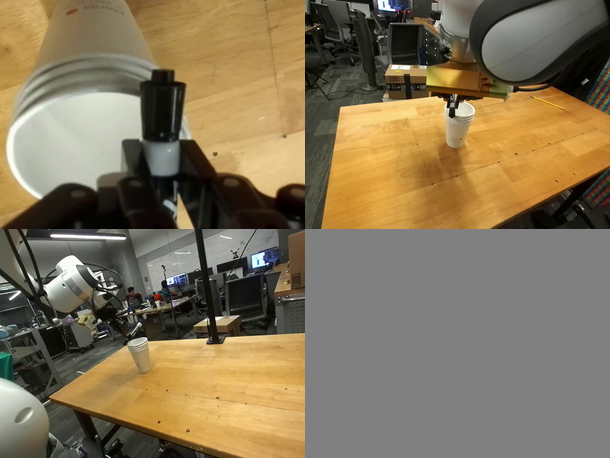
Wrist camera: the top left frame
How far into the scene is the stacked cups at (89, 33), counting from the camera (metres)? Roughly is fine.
About 0.20 metres
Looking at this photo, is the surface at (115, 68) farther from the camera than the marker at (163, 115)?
Yep
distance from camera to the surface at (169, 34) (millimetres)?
About 310 millimetres
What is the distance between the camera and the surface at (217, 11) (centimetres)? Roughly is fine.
About 30 centimetres
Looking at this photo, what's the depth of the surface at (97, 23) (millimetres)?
About 210 millimetres
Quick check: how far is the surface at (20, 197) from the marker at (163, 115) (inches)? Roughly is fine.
About 12 inches
